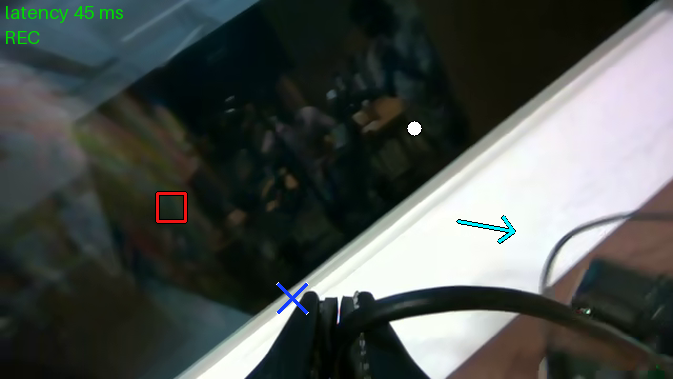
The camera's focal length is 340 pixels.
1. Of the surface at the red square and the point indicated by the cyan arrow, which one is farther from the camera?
I'd go with the point indicated by the cyan arrow.
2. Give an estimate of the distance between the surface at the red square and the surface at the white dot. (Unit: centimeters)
Just about 49.4 cm.
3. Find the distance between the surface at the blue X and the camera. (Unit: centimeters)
Depth: 63.0 cm.
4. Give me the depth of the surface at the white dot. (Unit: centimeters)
Roughly 71.1 cm.
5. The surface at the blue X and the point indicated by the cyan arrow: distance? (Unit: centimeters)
Roughly 47.2 cm in a straight line.
